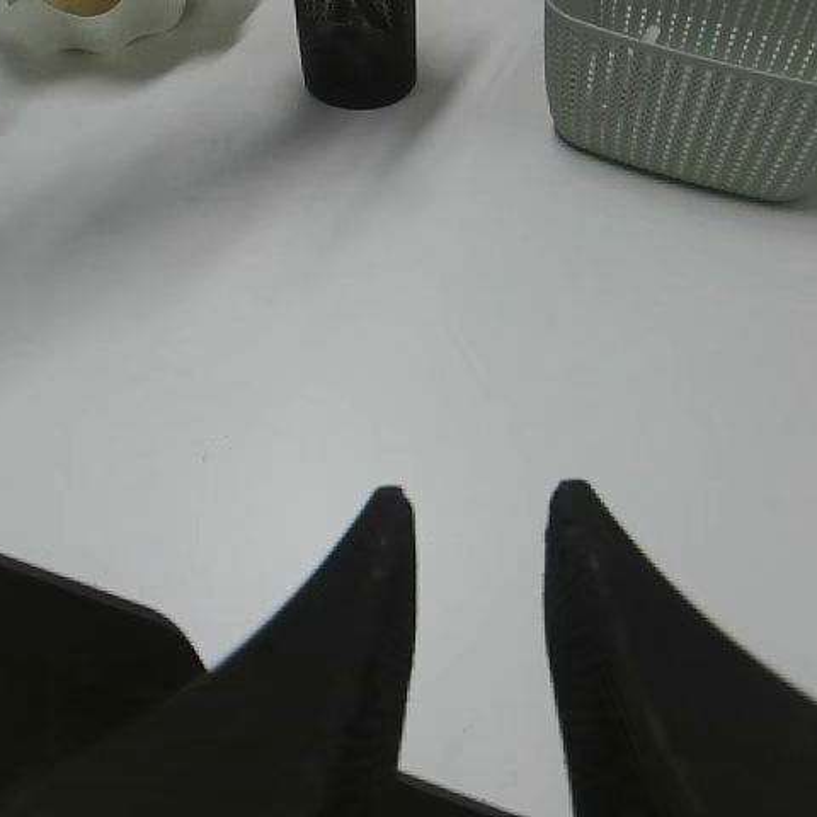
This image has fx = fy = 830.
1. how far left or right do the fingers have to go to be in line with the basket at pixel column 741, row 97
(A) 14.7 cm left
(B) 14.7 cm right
B
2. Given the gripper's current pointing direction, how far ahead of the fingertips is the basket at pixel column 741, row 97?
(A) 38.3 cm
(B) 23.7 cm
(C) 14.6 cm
A
